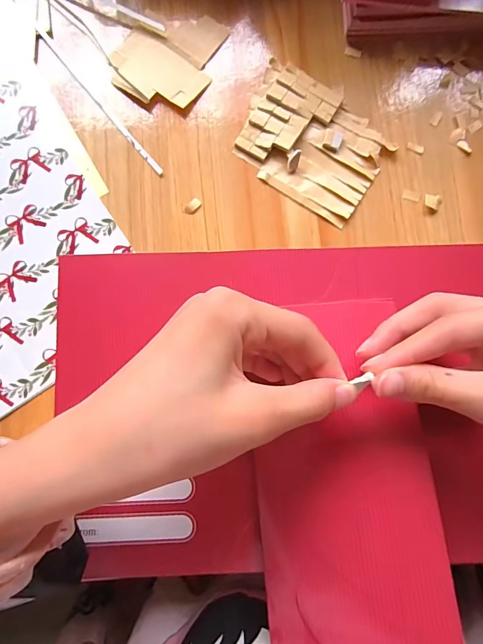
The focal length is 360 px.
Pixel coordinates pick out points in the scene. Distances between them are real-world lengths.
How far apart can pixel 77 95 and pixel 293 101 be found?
0.13 metres

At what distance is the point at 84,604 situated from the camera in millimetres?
256

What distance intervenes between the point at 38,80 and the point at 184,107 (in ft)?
0.30

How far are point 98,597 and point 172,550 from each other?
0.13 meters

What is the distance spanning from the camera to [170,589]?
0.23 m

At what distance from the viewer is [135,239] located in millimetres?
211

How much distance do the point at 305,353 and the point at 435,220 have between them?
131 mm

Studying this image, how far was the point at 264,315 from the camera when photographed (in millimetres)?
141

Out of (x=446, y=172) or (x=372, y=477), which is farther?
(x=446, y=172)

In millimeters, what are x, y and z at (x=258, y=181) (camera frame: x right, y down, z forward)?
(10, -84, 217)

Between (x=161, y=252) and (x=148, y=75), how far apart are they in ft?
0.36

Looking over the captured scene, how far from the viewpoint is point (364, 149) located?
217 mm

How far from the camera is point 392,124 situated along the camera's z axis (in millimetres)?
222

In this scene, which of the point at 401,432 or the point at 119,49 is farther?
the point at 119,49

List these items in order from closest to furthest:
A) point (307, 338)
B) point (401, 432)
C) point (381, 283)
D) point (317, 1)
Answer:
point (307, 338), point (401, 432), point (381, 283), point (317, 1)

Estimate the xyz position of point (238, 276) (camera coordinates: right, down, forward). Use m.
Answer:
(-0.002, -0.026, 0.209)

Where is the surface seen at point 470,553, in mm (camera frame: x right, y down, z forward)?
(122, 124, 193)

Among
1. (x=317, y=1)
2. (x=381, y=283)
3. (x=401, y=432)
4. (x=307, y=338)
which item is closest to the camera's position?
(x=307, y=338)

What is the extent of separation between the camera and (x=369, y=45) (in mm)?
228

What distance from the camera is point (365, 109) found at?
0.732 ft

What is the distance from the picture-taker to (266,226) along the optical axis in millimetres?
214

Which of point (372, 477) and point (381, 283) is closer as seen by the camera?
point (372, 477)

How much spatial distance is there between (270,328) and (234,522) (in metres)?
0.12
